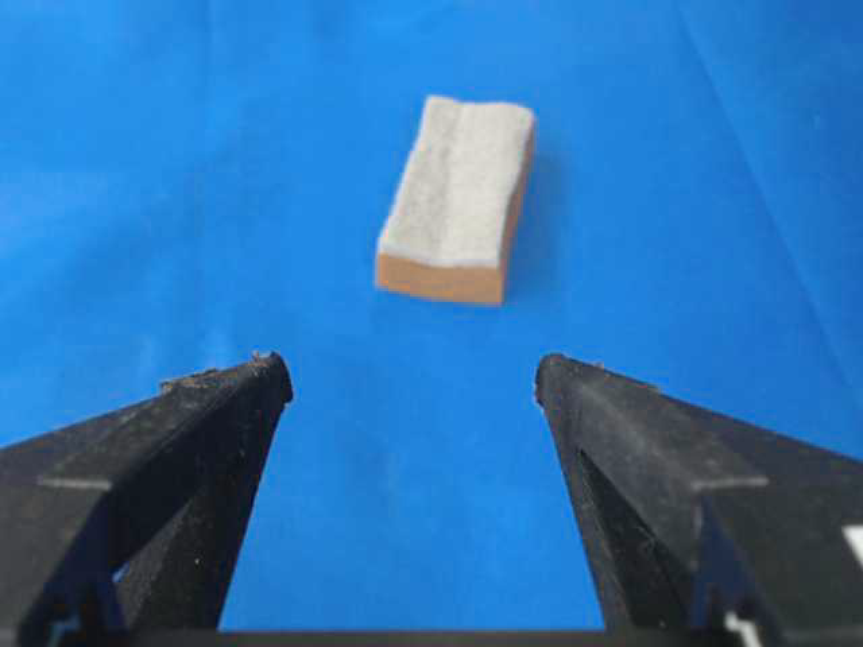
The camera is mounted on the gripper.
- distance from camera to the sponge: 39.3 centimeters.
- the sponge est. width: 5.8 centimeters.
